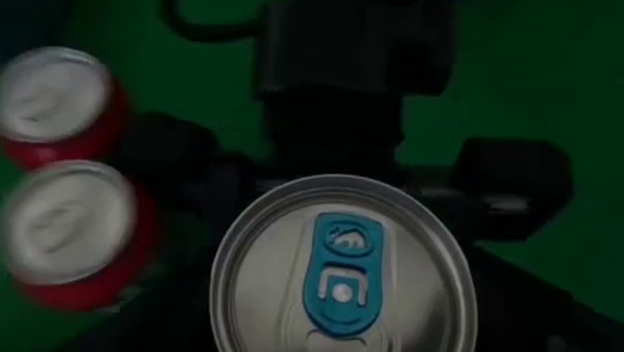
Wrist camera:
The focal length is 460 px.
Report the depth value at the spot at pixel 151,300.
About 74 mm.
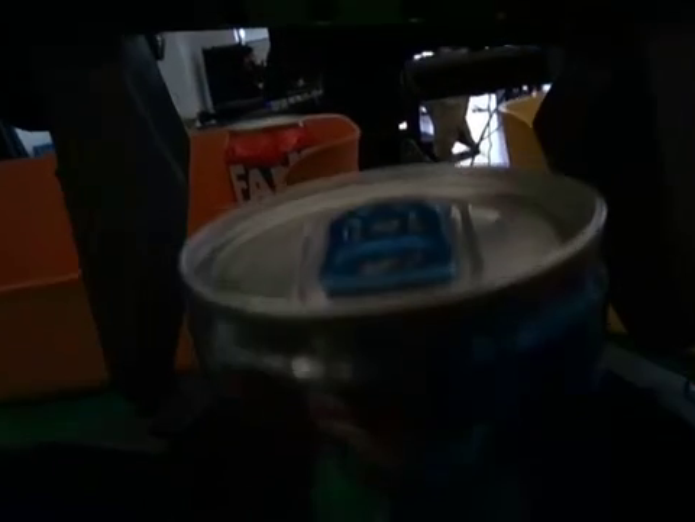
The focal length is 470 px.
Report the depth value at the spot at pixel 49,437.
About 249 mm.
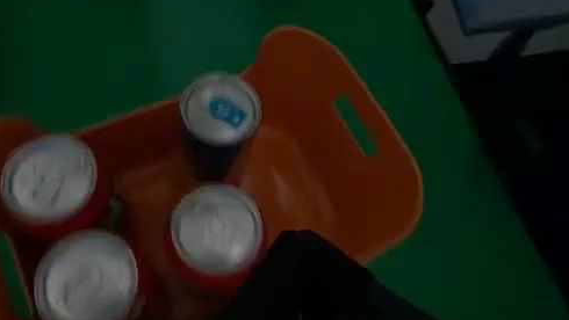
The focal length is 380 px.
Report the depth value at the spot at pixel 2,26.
About 390 mm.
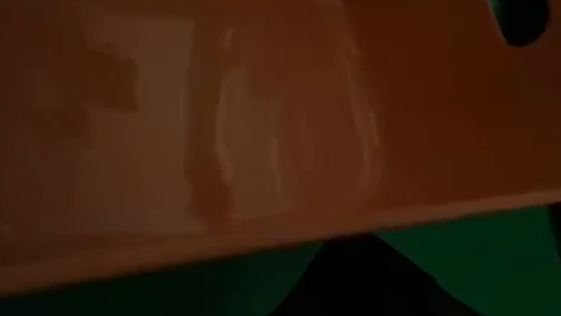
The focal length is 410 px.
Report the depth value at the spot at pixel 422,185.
About 191 mm.
